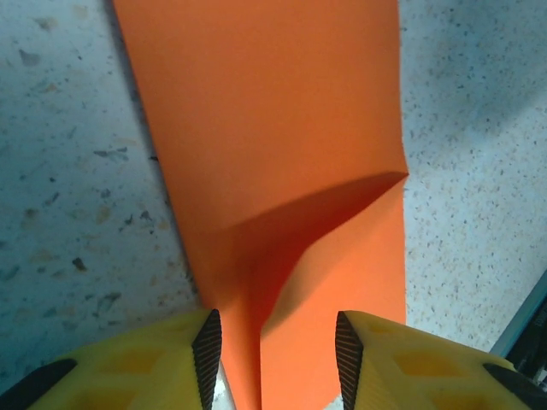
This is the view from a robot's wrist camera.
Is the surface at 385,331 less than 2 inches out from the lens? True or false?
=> false
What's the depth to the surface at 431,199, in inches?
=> ~6.3 inches
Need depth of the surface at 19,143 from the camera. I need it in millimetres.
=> ~64 millimetres
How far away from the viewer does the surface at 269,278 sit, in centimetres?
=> ~10.8 centimetres
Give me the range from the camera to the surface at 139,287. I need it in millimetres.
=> ~84 millimetres
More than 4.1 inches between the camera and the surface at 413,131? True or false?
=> true
